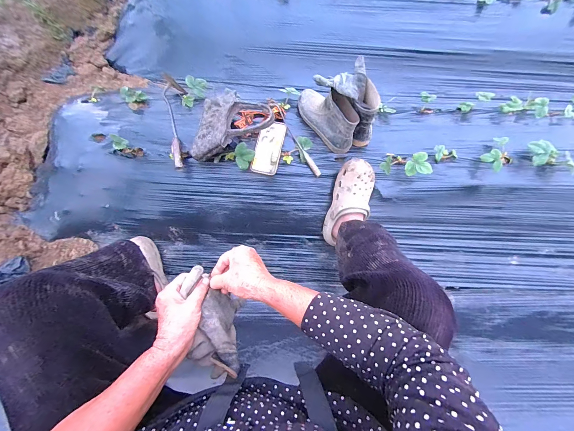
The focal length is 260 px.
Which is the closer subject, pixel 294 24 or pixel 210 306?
pixel 210 306

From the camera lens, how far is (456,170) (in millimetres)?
784

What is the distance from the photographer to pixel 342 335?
341mm

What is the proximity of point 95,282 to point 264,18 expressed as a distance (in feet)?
3.939

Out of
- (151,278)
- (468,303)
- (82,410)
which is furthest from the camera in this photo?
(468,303)

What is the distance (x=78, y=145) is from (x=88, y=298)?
0.570 meters

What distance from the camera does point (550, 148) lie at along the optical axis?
2.393 feet

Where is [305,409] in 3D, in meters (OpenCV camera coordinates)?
(0.026, 0.270, 0.364)

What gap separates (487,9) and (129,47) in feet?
4.915

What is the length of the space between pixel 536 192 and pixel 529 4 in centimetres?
87.7

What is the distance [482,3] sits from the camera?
108.8 cm

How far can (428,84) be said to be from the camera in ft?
4.015

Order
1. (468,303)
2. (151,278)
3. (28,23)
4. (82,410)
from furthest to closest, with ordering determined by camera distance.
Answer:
(28,23)
(468,303)
(151,278)
(82,410)

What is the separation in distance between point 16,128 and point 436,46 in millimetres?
1684

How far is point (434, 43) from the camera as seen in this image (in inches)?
47.05

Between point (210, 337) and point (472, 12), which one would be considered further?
point (472, 12)

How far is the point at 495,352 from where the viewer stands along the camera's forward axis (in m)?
0.633

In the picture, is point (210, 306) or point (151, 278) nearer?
point (210, 306)

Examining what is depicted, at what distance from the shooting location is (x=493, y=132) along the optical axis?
0.813 meters

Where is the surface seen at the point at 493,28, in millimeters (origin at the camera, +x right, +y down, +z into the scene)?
(893, -810, 1135)

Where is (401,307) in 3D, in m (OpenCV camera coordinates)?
(0.164, 0.132, 0.375)

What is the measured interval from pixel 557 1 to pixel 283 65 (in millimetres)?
1133

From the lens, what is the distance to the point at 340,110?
690 millimetres
